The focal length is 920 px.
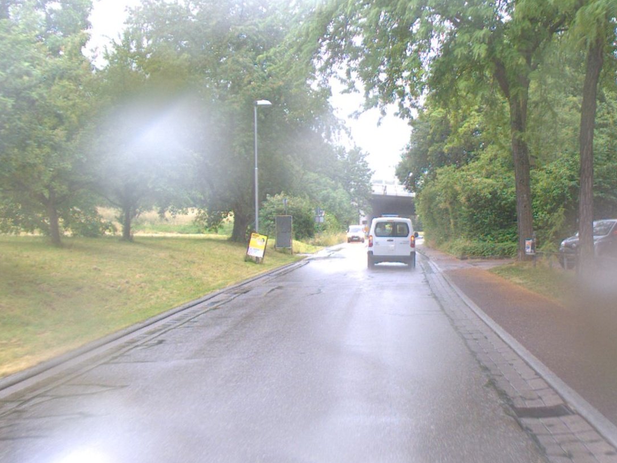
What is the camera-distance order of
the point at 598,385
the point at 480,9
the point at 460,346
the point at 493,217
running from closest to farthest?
the point at 598,385, the point at 460,346, the point at 480,9, the point at 493,217

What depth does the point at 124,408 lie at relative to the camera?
8.12 metres

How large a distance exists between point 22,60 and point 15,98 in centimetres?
88

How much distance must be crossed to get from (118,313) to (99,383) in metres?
7.13

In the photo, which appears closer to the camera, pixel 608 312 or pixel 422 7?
pixel 608 312

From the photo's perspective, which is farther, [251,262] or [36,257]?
[251,262]

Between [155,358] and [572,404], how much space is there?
527 cm

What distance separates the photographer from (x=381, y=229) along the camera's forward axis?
33.3 metres

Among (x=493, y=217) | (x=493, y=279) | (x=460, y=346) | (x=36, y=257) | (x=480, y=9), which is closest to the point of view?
(x=460, y=346)

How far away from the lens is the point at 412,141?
56.4 meters

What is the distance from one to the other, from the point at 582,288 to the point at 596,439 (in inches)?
472

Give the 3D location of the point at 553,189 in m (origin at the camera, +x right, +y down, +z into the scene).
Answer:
(10.58, -1.74, 39.11)

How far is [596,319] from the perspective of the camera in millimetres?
13528

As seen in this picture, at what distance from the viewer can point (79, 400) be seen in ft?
28.6

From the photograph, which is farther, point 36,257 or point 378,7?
point 36,257

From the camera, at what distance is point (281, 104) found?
4124 centimetres

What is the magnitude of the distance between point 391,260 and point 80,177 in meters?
12.8

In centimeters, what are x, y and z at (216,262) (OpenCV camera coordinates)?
(-302, 96, 3110)

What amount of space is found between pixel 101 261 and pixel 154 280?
1749 millimetres

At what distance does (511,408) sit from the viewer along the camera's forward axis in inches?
299

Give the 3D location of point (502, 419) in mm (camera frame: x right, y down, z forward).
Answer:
(1540, 1424, 7229)

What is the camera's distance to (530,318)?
1419cm

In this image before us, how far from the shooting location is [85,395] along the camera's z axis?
8.77 metres
